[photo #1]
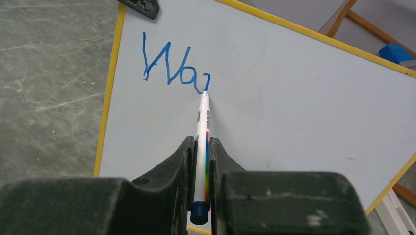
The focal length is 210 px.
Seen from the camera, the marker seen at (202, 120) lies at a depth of 162 millimeters.
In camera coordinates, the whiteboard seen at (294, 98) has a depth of 218 millimeters.
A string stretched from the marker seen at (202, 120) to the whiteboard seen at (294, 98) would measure 110 millimeters.
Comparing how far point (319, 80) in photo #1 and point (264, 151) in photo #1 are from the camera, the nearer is point (319, 80) in photo #1.
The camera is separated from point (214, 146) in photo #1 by 124 millimeters.
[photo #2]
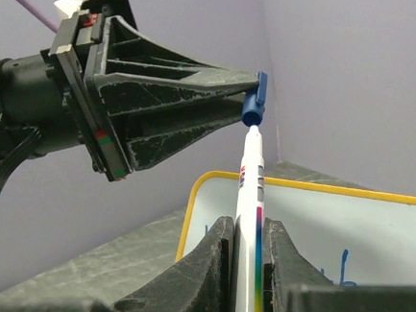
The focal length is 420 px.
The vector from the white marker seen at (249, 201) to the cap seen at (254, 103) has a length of 79 millimeters.
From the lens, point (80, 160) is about 773 millimeters away.
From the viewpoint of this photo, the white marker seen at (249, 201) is 153 millimeters away.
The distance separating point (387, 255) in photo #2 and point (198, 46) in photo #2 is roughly 659 millimeters.
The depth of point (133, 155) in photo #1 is 244 millimeters.
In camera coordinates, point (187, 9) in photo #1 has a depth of 187 millimeters.
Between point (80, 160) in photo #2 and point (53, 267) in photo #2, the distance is 194 millimeters.
